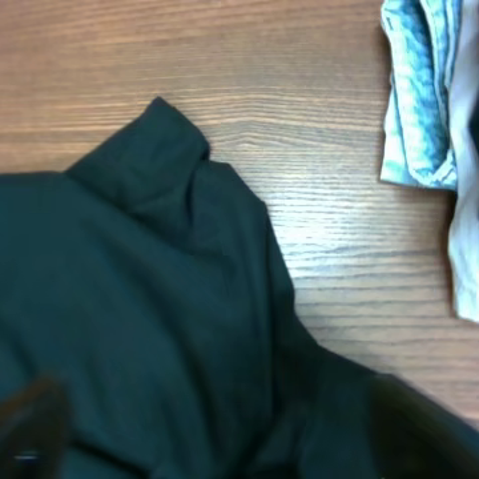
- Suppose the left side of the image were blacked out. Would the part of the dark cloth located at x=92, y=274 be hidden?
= yes
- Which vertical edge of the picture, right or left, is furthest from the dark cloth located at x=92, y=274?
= right
